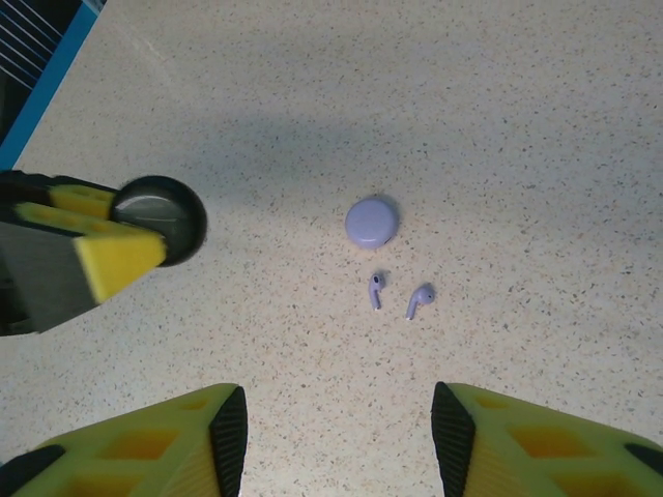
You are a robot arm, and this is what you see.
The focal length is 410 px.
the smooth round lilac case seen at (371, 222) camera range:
38 centimetres
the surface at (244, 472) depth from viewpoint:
35 centimetres
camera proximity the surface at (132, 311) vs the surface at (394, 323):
the surface at (394, 323)
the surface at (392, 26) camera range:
47 centimetres
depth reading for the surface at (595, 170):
35 centimetres
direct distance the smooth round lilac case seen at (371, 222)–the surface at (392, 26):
26 centimetres
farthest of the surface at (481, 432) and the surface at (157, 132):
the surface at (157, 132)
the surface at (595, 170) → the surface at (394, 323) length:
22 centimetres
